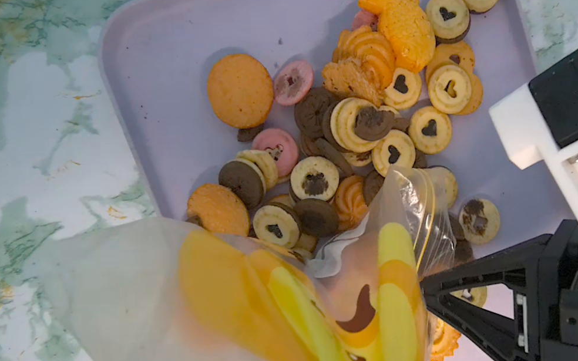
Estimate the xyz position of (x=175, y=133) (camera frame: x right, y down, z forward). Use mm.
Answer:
(-70, -27, 289)

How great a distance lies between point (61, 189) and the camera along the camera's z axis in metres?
0.302

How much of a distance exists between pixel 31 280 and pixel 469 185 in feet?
0.994

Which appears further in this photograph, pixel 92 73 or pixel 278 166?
pixel 92 73

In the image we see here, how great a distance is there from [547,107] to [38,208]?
0.310m

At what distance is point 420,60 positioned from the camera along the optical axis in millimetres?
243

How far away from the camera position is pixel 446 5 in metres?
0.257

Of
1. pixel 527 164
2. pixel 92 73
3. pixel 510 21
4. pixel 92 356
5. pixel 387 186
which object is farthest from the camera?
pixel 92 73

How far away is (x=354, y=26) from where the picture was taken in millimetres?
260

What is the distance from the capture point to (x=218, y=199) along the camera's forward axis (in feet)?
0.881

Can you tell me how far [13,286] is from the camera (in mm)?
306

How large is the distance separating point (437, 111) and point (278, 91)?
10.6 cm

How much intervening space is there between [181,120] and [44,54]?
9.0cm

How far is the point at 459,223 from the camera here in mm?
255

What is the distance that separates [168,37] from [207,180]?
0.290 ft

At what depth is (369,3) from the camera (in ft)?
0.825

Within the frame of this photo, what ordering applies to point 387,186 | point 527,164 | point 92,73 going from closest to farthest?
1. point 527,164
2. point 387,186
3. point 92,73

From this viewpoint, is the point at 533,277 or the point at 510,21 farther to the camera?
the point at 510,21

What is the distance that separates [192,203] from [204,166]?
2.5cm

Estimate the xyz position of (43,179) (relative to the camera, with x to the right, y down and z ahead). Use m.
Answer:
(-0.153, 0.002, 0.303)

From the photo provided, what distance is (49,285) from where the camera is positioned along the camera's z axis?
304 millimetres

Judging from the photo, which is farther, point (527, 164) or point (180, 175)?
point (180, 175)

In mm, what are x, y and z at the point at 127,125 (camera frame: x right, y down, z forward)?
(-99, -32, 293)
